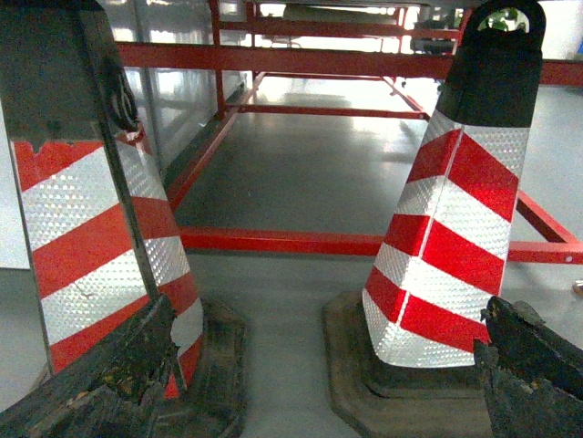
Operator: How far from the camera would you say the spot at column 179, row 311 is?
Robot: Somewhere near 21.6 in.
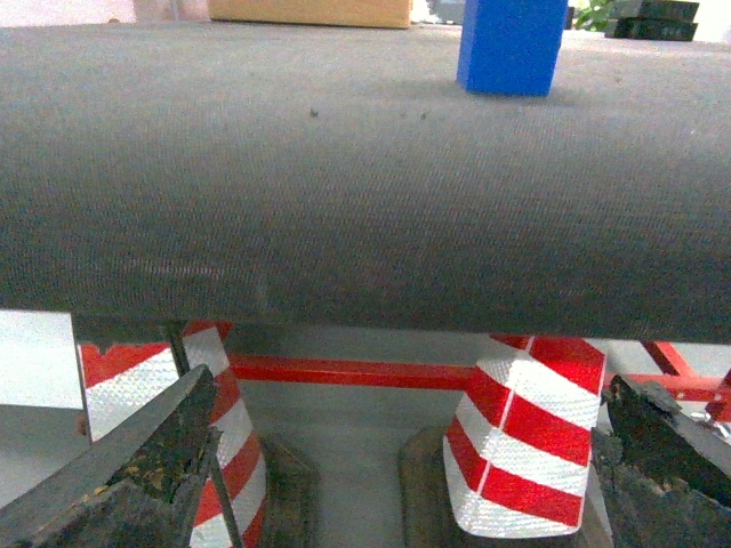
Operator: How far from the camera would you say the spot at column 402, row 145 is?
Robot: Somewhere near 6.4 in.
